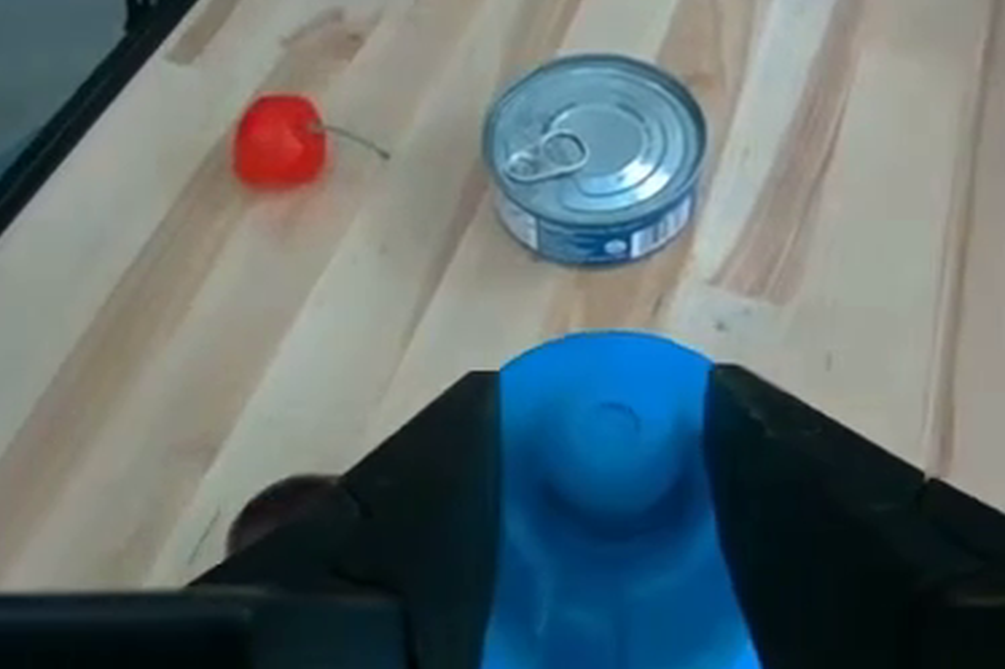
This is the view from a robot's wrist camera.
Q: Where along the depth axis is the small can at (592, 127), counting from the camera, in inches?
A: 13.3 inches
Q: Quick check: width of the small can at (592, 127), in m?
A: 0.081 metres
